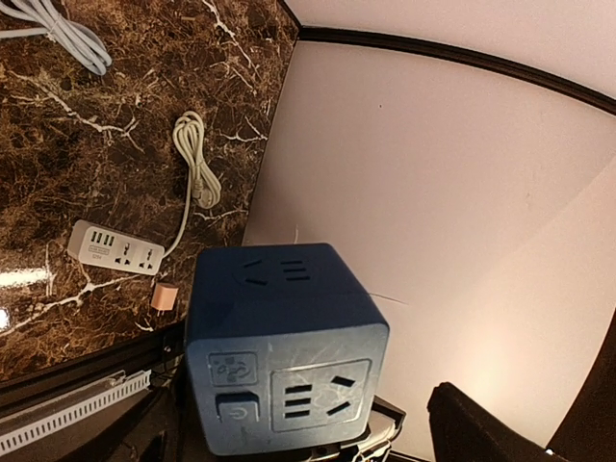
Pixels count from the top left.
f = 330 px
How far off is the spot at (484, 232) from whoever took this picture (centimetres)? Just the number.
65.6
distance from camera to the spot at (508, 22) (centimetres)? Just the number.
46.4
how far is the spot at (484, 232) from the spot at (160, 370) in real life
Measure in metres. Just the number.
0.750
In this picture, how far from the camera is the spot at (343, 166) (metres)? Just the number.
0.768
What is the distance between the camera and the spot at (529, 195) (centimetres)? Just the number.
61.5
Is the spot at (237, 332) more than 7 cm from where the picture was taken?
yep
